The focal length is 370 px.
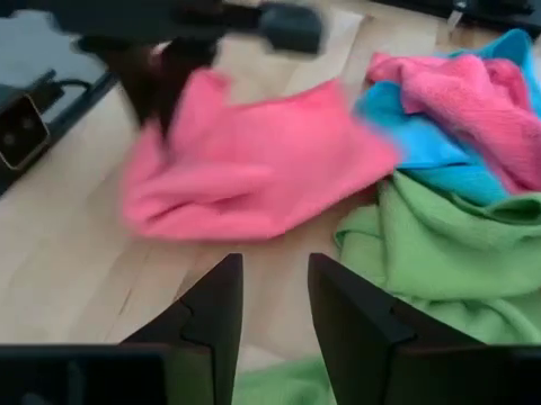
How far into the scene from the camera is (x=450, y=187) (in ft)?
0.855

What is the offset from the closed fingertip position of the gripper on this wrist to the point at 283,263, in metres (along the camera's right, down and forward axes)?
(0.005, 0.022, 0.135)

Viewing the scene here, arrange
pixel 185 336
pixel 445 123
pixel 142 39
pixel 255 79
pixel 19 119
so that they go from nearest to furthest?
pixel 185 336
pixel 142 39
pixel 19 119
pixel 445 123
pixel 255 79

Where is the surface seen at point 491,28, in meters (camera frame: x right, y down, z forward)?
(0.283, -0.223, 0.485)

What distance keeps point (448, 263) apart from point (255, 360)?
120 mm

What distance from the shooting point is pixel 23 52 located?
1670mm

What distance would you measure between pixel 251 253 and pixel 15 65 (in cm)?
190.4

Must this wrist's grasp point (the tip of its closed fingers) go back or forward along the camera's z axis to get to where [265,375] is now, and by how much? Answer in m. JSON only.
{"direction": "forward", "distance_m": 0.078}

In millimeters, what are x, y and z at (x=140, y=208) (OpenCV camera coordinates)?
(-75, 4, 205)

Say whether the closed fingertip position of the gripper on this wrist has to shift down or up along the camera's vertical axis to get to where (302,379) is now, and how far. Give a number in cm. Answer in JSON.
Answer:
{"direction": "down", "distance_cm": 7.0}

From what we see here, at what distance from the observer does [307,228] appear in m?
0.265

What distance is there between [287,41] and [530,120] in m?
0.206

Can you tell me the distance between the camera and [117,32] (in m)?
0.170

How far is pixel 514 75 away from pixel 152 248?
34.3cm

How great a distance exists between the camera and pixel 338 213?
0.277 meters

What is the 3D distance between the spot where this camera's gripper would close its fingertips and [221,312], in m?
0.044

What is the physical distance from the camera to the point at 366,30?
456 mm

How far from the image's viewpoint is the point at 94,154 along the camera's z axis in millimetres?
283

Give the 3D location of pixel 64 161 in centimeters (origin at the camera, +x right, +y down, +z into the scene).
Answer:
(-16.1, -3.2, 27.5)

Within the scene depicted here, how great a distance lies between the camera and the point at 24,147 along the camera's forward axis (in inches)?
9.91

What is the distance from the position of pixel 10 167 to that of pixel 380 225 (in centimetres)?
25.8

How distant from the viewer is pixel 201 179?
214 mm

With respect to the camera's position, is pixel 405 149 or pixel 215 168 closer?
pixel 215 168

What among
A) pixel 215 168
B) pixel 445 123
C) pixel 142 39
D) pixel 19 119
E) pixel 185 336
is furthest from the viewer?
pixel 445 123

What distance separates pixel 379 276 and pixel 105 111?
0.865 ft

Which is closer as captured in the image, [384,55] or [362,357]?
[362,357]

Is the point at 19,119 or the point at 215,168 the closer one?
the point at 215,168
